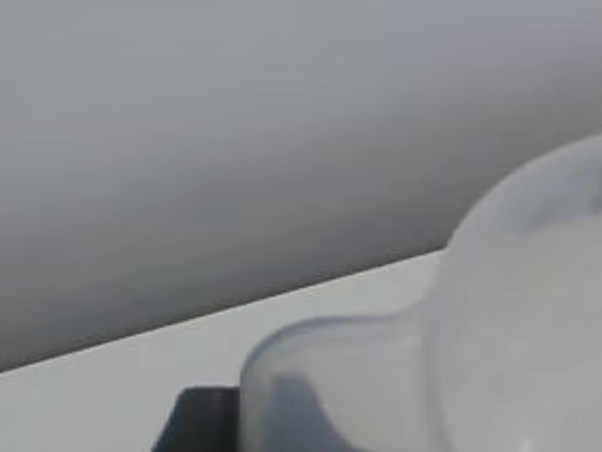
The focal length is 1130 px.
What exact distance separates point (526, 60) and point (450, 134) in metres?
0.046

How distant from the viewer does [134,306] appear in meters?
0.501

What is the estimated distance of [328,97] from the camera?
0.465 m

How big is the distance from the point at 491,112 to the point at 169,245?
156 millimetres

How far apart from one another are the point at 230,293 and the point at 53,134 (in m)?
0.130

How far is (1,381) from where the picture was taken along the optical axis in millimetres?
406

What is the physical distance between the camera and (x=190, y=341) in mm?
417

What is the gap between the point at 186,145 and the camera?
45.3 cm

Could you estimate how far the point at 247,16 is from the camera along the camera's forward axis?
423 mm

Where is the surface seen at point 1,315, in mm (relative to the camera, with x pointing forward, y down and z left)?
(474, 38, 127)

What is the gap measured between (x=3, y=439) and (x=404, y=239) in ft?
0.742

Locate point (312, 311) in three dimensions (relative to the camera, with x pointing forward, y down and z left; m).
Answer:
(0.427, 0.032, -0.004)

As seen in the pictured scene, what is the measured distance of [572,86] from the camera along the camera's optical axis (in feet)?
1.695

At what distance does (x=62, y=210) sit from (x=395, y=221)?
0.162 m

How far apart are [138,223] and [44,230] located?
0.040m

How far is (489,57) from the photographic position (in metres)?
0.486

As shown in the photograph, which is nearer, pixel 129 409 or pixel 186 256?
pixel 129 409

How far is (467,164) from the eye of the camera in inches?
20.64

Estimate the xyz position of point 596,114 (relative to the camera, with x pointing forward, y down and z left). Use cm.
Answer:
(53.5, -5.2, -13.9)

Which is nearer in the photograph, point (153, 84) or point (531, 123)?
point (153, 84)
